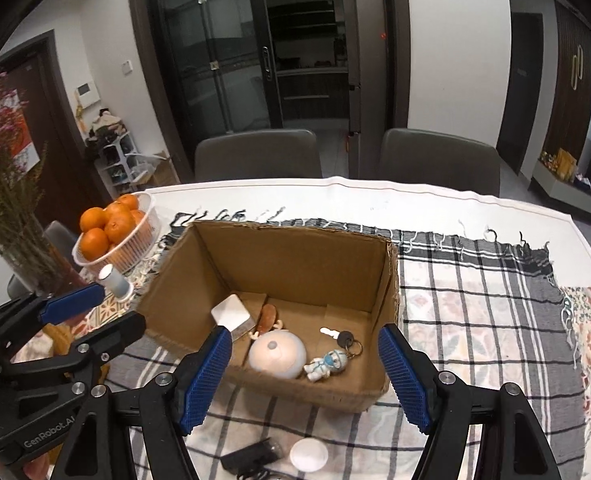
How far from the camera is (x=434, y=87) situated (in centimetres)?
96.2

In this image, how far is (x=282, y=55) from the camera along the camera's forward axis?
8.990ft

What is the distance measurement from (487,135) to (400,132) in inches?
39.88

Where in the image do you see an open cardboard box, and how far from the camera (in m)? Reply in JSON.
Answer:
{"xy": [295, 251], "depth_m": 0.273}

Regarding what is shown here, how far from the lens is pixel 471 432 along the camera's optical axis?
0.18 m

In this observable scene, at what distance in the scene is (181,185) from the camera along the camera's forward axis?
2.310ft

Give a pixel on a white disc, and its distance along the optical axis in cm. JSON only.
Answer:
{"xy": [309, 454], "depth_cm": 17.8}

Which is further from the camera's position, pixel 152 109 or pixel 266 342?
pixel 152 109

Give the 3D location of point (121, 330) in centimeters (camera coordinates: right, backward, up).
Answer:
(-9.8, -10.6, -4.7)

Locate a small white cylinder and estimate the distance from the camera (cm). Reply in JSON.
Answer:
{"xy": [115, 284], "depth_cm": 37.6}

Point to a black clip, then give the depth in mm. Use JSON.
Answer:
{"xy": [251, 454], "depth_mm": 189}

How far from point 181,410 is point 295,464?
0.684 ft

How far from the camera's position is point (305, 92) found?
2.81 m

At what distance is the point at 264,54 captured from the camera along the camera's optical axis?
3.624 feet

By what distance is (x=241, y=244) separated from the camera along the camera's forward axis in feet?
0.95

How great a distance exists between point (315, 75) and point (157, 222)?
9.731 ft

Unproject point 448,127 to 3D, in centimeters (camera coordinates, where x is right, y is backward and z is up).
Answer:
(83.4, -108.7, 65.2)

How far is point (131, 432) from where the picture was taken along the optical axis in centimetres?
21.9

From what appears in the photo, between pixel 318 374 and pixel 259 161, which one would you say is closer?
pixel 318 374

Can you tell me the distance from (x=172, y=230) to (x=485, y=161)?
0.84 meters

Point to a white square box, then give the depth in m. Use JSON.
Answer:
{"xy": [231, 314], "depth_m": 0.316}

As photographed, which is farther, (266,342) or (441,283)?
(441,283)
